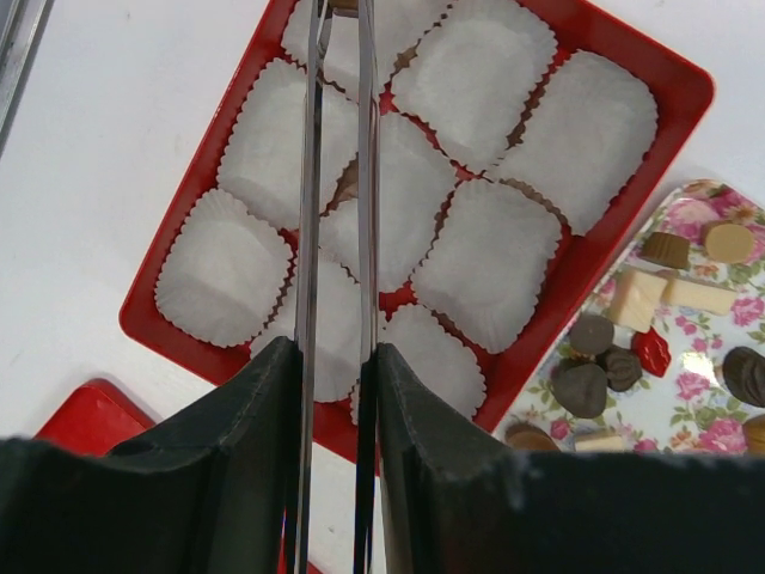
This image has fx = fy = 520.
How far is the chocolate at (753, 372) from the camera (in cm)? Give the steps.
Physical size: about 2.9 cm
Endpoints: (738, 399), (763, 357)
Size in pixels = sqrt((763 - 738)^2 + (399 - 357)^2) = 49 px
Distance from the camera = focal length * physical size / size in pixels = 520 * 2.9 / 49 = 30.8 cm
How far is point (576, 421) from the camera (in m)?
0.321
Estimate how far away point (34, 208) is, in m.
0.327
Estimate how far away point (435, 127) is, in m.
0.281
